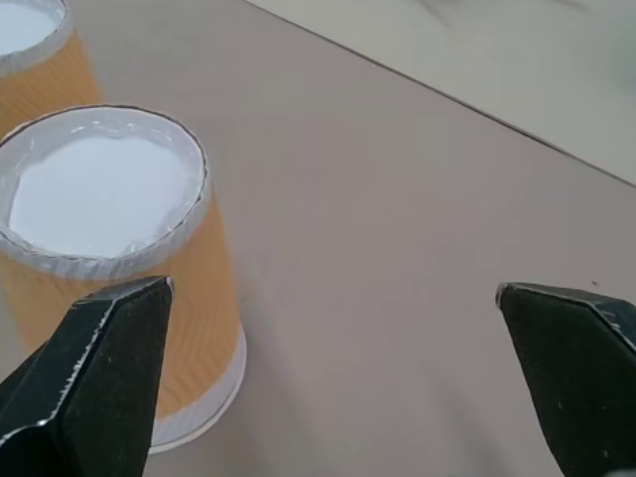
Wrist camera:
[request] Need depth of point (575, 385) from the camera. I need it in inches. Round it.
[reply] about 3 in
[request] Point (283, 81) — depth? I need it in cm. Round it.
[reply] about 30 cm
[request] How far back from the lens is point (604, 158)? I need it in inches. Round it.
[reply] about 11 in
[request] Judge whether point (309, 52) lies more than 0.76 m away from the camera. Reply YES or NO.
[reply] NO
